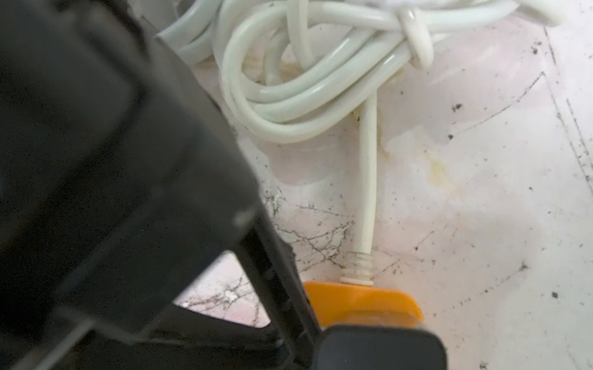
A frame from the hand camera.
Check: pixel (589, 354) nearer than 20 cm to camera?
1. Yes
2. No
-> 1
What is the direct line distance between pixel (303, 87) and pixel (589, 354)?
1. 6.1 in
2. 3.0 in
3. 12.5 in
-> 1
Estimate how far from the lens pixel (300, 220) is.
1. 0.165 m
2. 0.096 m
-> 1
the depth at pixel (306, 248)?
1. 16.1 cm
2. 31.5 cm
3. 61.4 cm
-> 1
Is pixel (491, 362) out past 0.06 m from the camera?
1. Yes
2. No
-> 1
